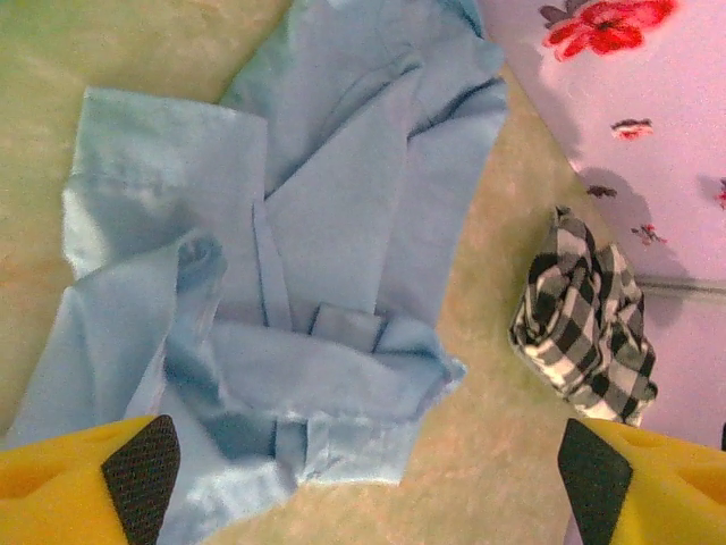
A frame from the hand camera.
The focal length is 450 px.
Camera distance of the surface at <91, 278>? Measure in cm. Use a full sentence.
The z-distance from the camera to the surface at <91, 278> is 20.5 cm.
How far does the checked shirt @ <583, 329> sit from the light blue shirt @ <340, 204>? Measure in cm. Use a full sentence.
The distance of the light blue shirt @ <340, 204> from the checked shirt @ <583, 329> is about 35.8 cm.
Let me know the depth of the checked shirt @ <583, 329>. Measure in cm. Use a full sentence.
As far as I can tell, the checked shirt @ <583, 329> is 52.6 cm from the camera.
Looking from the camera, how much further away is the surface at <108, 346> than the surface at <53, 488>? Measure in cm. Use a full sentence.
The extra depth of the surface at <108, 346> over the surface at <53, 488> is 14.5 cm.
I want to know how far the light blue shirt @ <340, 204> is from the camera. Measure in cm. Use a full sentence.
In this image, the depth of the light blue shirt @ <340, 204> is roughly 33.3 cm.
